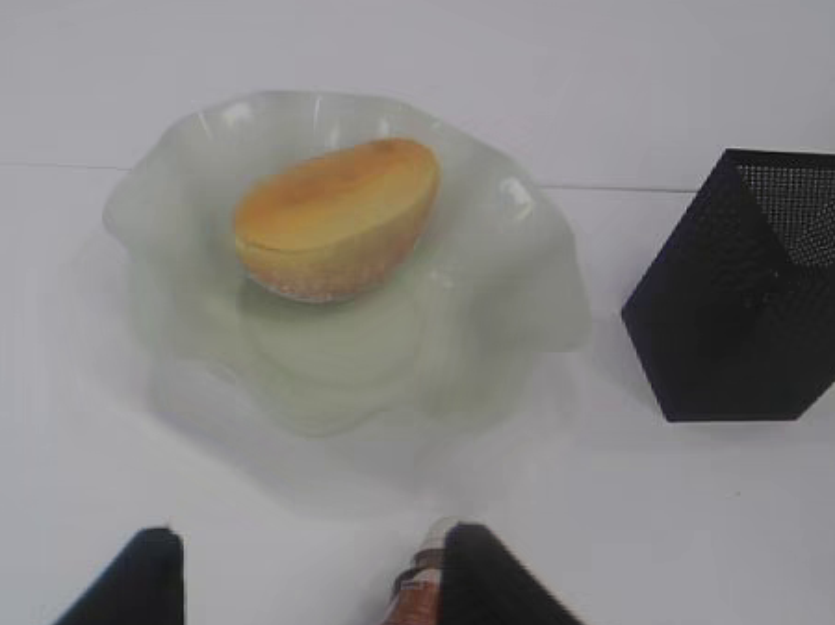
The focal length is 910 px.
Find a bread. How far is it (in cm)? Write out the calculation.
Position in the image: (321, 232)
Opposite edges: (317, 159), (368, 286)
Span in pixels = √((368 - 317)² + (286 - 159)²) = 137 px
Actual span ≈ 6.4 cm
Distance = focal length × actual span / span in pixels = 910 × 6.4 / 137 = 42.5 cm
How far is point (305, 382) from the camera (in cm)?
42.0
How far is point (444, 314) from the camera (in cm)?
46.0
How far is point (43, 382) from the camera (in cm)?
40.4
